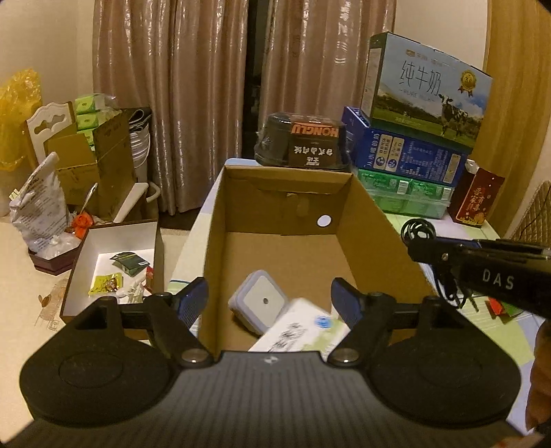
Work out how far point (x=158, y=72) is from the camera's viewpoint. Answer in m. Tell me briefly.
Somewhere near 1.185 meters.
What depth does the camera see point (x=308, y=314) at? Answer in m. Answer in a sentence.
I'd estimate 0.261 meters.
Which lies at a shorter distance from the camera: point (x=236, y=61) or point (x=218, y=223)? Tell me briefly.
Point (x=218, y=223).
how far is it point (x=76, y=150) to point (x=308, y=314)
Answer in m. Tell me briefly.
approx 0.964 meters
